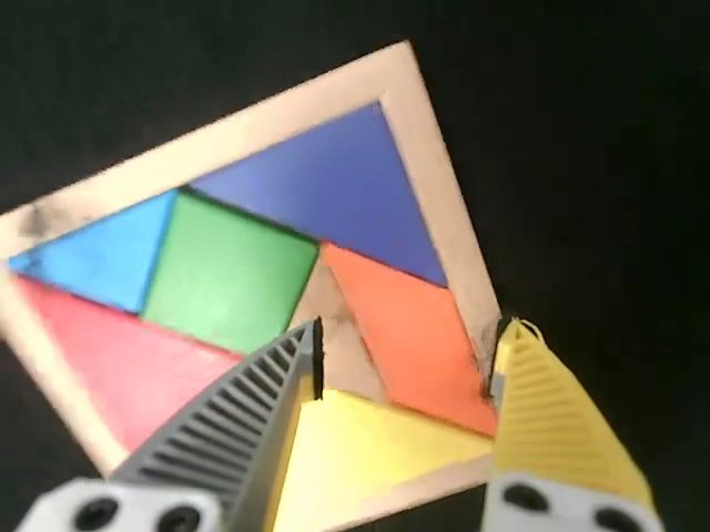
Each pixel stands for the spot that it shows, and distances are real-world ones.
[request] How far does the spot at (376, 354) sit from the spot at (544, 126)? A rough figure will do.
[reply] I get 7cm.
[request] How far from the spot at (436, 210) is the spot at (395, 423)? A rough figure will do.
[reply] Looks like 6cm.
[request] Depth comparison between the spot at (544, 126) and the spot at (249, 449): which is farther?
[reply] The spot at (544, 126) sits farther back.
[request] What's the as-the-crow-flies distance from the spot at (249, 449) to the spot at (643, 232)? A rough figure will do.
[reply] My estimate is 11cm.
